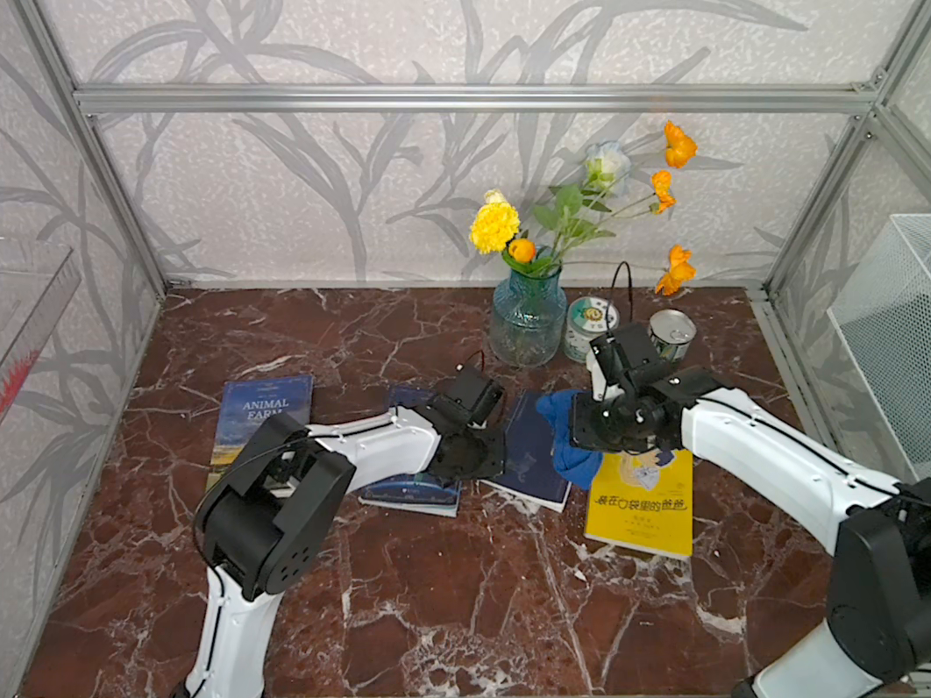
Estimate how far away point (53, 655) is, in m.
0.831
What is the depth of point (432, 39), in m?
0.920
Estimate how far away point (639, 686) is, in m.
0.797
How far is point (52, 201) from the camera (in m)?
0.952
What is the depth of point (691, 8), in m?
0.890
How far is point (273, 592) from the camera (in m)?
0.531
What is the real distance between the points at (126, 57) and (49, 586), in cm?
76.9
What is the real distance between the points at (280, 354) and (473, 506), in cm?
43.9
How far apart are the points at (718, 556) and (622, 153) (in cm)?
62.3
